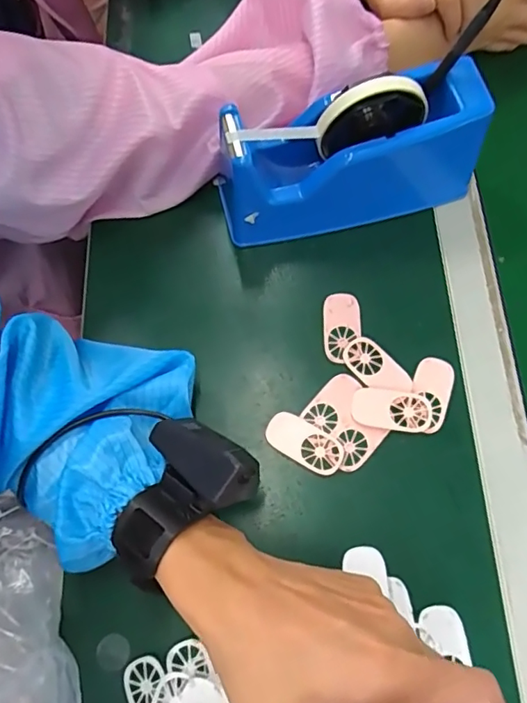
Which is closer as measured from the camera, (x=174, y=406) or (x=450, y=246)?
(x=174, y=406)

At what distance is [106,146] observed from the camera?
0.385 metres

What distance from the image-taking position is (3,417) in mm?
318

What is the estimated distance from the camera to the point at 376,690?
0.734 feet

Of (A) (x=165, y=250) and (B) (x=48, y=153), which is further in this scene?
(A) (x=165, y=250)

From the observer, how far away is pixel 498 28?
0.479 m

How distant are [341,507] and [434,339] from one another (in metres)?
0.149

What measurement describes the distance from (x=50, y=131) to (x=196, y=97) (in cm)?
11.0

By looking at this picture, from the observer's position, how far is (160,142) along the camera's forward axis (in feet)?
1.281

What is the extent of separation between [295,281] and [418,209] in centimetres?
12.3

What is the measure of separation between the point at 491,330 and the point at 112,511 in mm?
308

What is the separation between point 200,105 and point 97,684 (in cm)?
40.9

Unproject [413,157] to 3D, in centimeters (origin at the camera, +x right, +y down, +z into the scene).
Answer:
(11.1, -14.4, 38.9)

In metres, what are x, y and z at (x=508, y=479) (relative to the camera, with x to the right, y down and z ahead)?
(0.174, 0.091, 0.371)

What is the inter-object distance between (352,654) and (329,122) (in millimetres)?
326

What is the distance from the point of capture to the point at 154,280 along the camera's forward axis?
43.9cm

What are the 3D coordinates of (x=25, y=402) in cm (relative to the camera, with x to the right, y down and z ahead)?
(-14.9, 3.2, 32.8)

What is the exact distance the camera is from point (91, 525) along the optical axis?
29.9cm

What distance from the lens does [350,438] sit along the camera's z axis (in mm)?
384

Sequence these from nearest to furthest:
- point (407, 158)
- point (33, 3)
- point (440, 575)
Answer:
point (440, 575) < point (407, 158) < point (33, 3)

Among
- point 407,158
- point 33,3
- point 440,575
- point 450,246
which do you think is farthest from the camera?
point 33,3

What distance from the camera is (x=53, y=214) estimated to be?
404 millimetres

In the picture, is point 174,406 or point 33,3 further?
point 33,3
